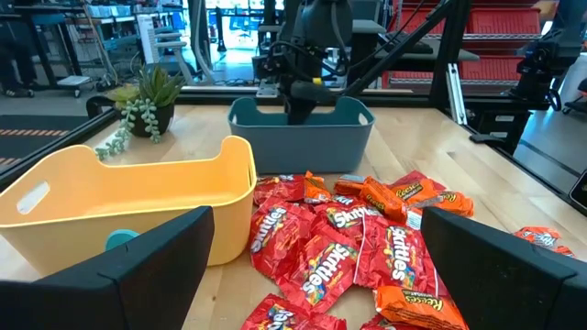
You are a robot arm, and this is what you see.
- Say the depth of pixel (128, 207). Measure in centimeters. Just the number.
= 34.8
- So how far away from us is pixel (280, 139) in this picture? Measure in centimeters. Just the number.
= 39.0
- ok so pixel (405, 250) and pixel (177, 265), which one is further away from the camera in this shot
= pixel (405, 250)
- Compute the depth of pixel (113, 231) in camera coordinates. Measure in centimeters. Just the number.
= 22.1
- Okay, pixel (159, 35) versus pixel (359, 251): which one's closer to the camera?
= pixel (359, 251)
